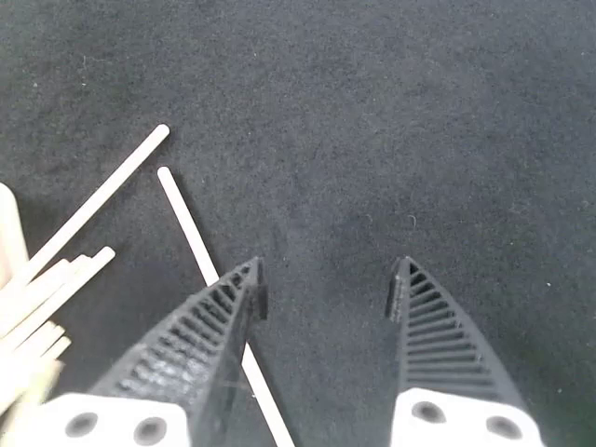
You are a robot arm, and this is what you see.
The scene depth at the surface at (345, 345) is 6.8 in.
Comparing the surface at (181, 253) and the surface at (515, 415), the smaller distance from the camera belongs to the surface at (515, 415).
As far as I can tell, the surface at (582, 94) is 7.3 in from the camera.
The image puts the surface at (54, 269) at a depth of 7.5 in.
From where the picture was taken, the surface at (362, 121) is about 7.7 in away.
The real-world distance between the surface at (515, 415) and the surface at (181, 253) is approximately 5.7 in.
